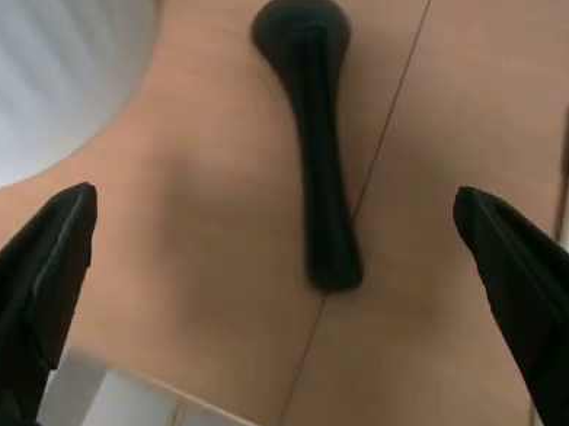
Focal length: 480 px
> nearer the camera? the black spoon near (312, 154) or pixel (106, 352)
The nearer one is pixel (106, 352).
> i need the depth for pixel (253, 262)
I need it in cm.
The camera is 20.7 centimetres from pixel (253, 262).
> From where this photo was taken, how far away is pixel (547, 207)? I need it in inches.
It's 8.7 inches away.
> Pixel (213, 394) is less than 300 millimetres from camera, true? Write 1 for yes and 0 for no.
1
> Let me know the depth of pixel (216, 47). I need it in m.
Somewhere near 0.257 metres.
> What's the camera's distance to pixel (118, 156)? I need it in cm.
I'd estimate 22.6 centimetres.
